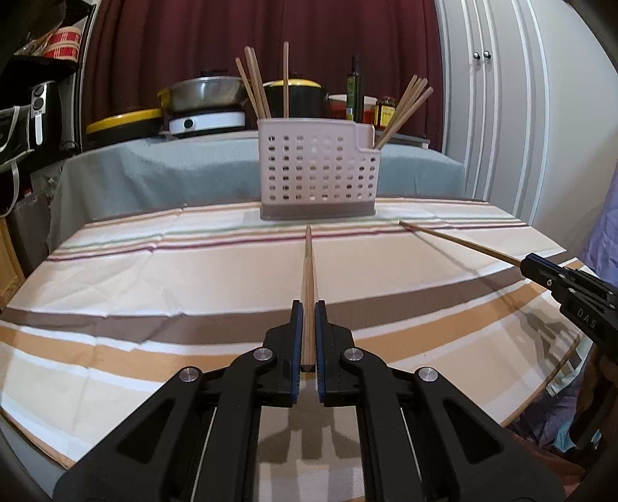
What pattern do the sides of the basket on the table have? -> The sides have rows of small holes.
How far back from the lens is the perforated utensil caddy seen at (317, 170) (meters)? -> 0.324
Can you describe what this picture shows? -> A black gripper holds a thin wooden stick upright over a cloth-covered table with a basket of more sticks, while another black gripper on the right holds a stick too, and pots and bottles sit in the background.
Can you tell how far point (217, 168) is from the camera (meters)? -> 0.511
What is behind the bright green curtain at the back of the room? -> The curtain at the back is dark red, not bright green, and what is behind it can't be seen.
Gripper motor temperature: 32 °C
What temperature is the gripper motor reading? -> 32 °C
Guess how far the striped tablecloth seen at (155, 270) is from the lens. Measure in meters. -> 0.220
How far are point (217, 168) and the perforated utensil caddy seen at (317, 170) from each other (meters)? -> 0.306
